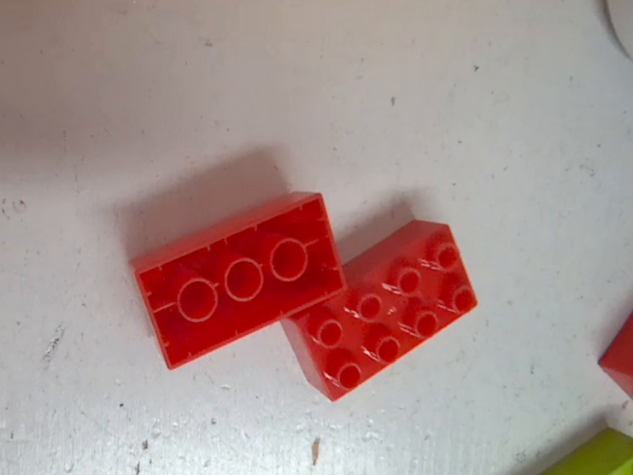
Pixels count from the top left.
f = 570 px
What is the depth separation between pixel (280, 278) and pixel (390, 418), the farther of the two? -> about 0.050 metres
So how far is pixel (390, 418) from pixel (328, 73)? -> about 0.126 metres
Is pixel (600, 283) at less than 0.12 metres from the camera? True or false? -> false
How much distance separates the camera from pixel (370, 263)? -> about 0.211 metres
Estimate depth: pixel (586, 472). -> about 0.266 metres
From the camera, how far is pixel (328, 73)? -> about 0.210 metres
